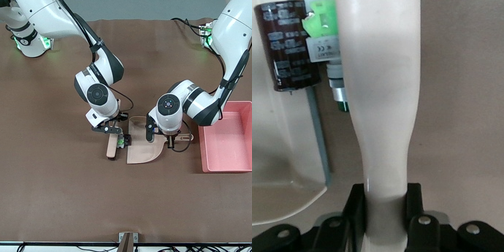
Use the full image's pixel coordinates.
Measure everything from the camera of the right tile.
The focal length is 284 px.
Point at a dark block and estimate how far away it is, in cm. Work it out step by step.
Location: (287, 54)
Opposite edges: (277, 1), (297, 89)
Size in pixels = sqrt((297 - 277)^2 + (89 - 1)^2) = 90 px
True size ≈ 5.3 cm
Depth = focal length * true size / size in pixels = 284 * 5.3 / 90 = 16.7 cm
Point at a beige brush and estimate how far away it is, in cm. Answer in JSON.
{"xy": [378, 66], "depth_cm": 13.0}
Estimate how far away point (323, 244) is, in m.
0.10
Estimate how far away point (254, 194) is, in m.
0.22
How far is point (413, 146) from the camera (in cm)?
20.9
